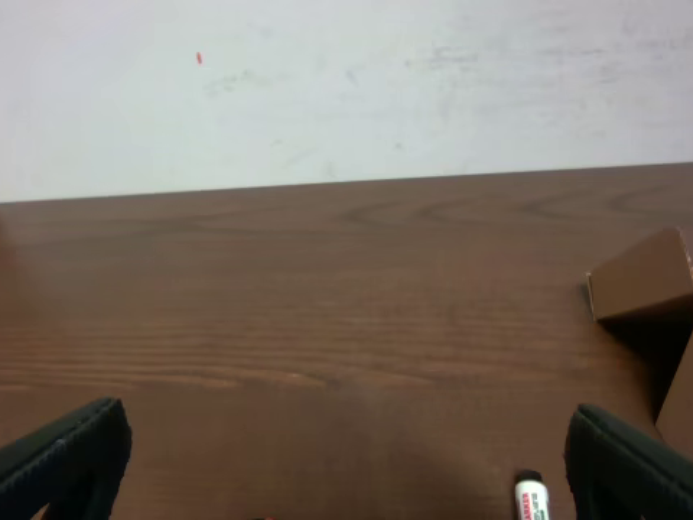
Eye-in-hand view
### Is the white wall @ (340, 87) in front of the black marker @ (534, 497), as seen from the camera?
No

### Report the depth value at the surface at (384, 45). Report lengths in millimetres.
Depth: 521 mm.

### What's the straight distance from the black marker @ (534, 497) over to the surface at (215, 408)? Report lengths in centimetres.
The distance is about 20.4 cm.

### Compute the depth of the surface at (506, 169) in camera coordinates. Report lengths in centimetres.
Maybe 59.4 cm.

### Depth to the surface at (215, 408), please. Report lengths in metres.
About 0.320 m.

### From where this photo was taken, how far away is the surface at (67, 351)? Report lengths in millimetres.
I'd say 382 mm.

